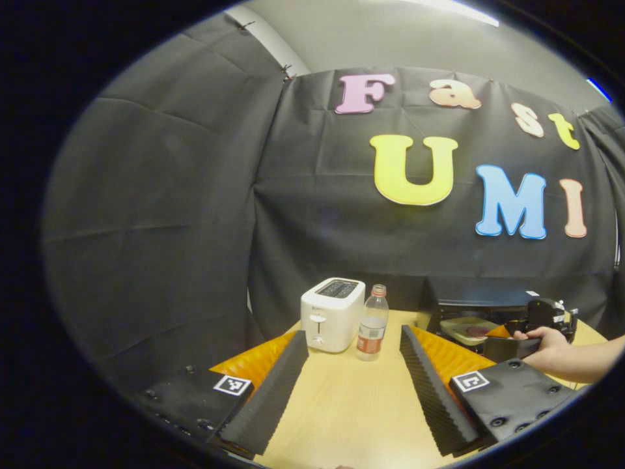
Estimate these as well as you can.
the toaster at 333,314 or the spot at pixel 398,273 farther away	spot at pixel 398,273
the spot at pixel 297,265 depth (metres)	0.890
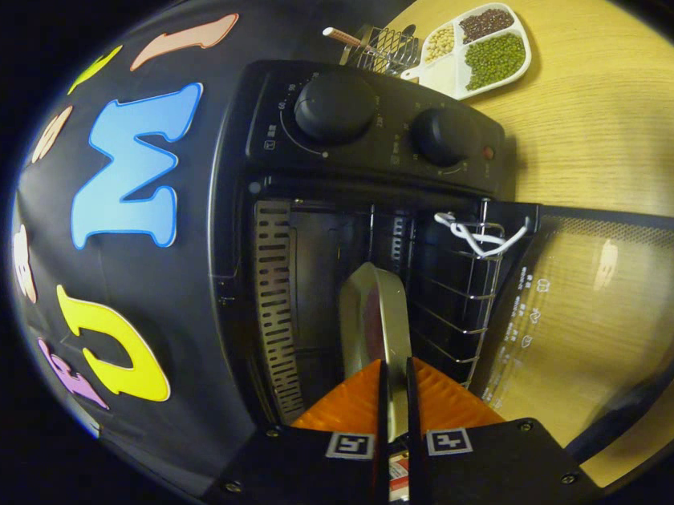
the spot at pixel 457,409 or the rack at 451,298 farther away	rack at 451,298
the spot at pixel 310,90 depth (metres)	0.096
